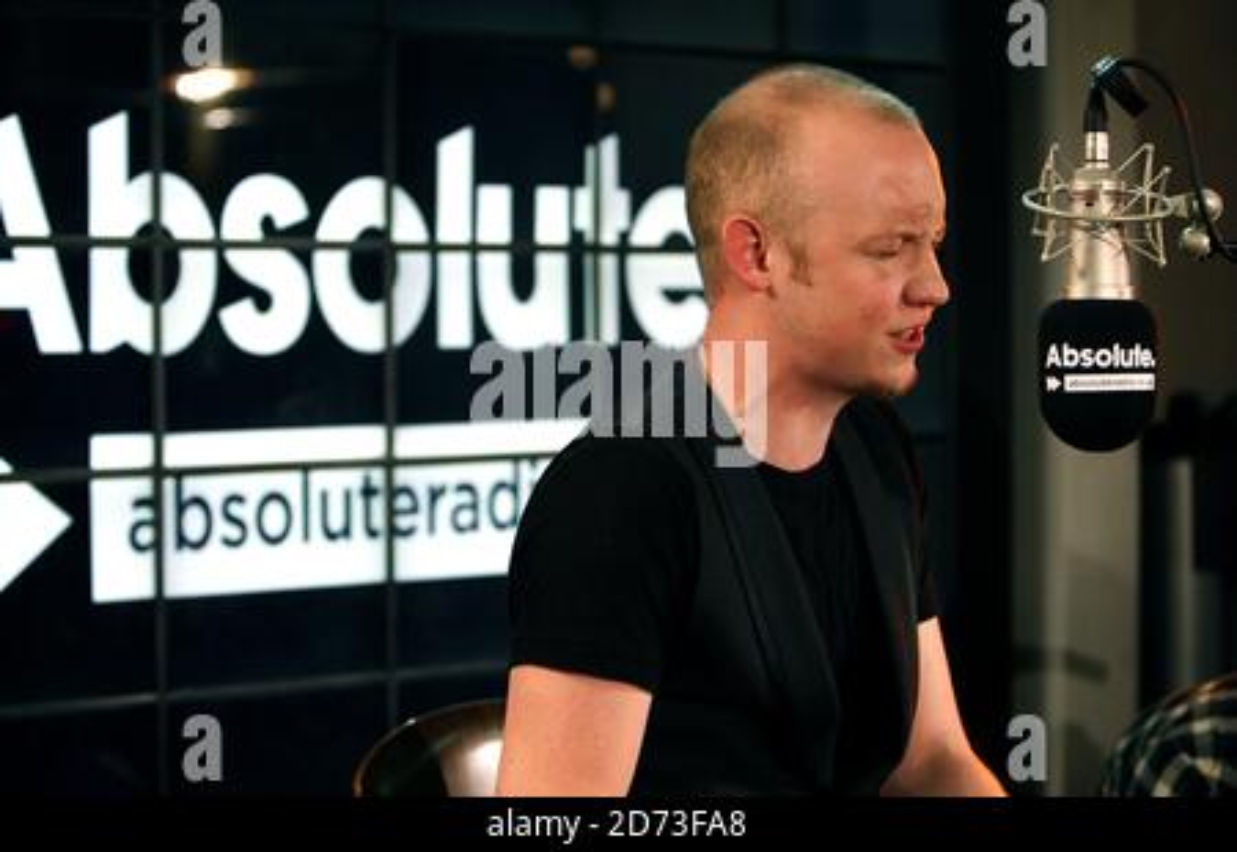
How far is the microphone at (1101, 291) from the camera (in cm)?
334.7
